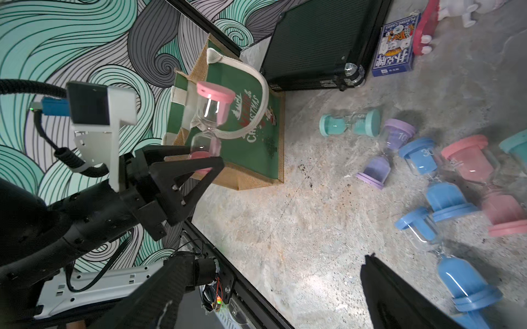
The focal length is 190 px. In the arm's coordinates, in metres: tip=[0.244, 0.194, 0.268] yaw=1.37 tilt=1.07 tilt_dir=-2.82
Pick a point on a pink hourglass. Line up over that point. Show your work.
Pink hourglass: at (212, 114)
Where the gripper would land: (389, 255)
Error right in the picture ≈ -0.102 m
Error up in the picture ≈ 0.145 m
Picture right, in the arm's axes = (cos(yaw), sin(yaw)) = (cos(1.37), sin(1.37)) = (0.199, 0.980)
Picture up, in the arm's axes = (-sin(yaw), cos(yaw)) = (-0.980, 0.199)
Move = error right × picture right + error up × picture up = -0.102 × (0.199, 0.980) + 0.145 × (-0.980, 0.199) = (-0.162, -0.071) m
Goal = tip + move = (0.244, 0.194) + (-0.162, -0.071) = (0.082, 0.123) m
Length of the move = √((-0.162)² + (-0.071)²) = 0.177 m
Lined up before the move (within 0.02 m)? 0.177 ≥ 0.02, so no
